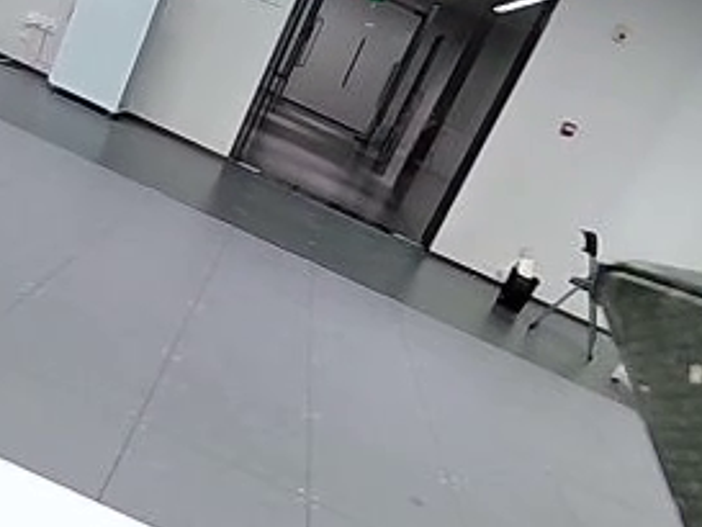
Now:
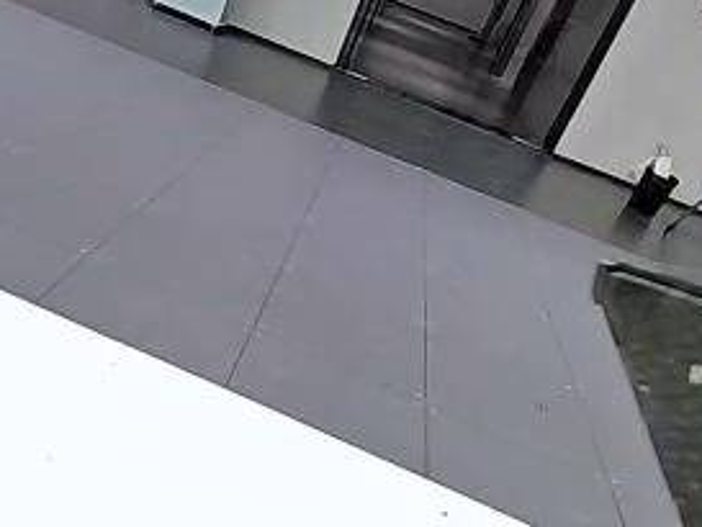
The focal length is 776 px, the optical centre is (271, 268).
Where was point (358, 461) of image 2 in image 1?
out of view
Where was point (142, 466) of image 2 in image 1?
out of view
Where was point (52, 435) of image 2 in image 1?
out of view
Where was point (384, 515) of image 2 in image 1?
out of view
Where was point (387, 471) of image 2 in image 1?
out of view
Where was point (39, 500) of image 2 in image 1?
out of view
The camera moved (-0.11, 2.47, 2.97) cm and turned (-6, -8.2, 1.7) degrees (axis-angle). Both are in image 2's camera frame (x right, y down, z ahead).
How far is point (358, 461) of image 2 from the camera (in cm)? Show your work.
In image 1: out of view, so can't triangulate
Estimated depth ≈ 48.0 cm
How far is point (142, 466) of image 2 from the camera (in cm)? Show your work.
In image 1: out of view, so can't triangulate
Estimated depth ≈ 40.9 cm
